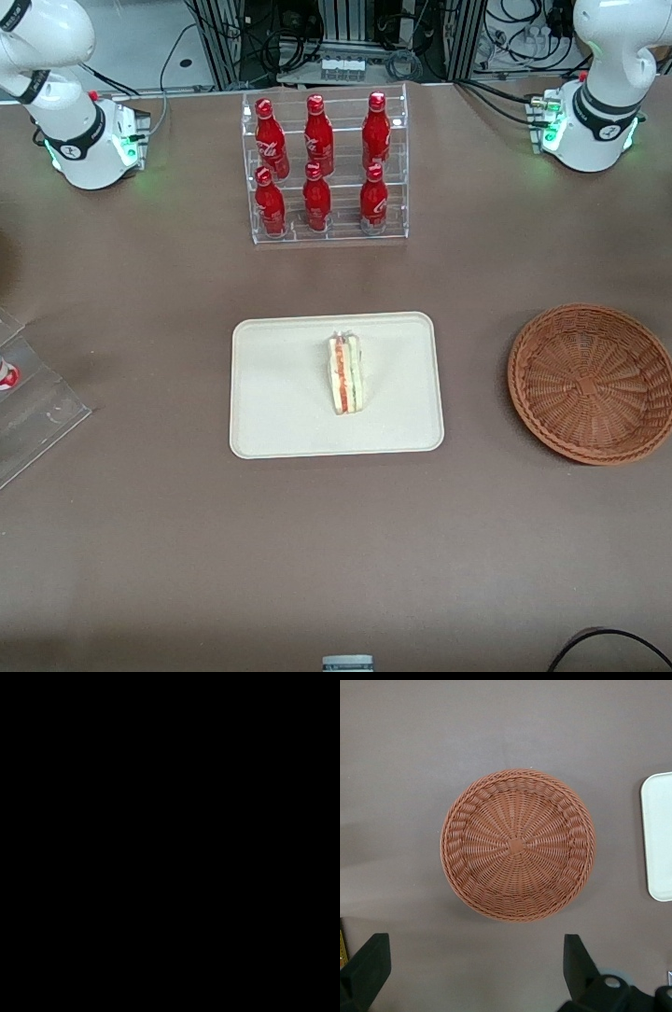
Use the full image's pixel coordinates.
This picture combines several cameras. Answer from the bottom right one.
Operator: does the tool need to go right to center on the basket at pixel (x=516, y=855)
A. Yes
B. No
Robot: A
Operator: How far ahead of the fingertips, along the approach axis, is the basket at pixel (x=516, y=855)?
A. 271 millimeters
B. 104 millimeters
C. 168 millimeters
D. 438 millimeters
Robot: D
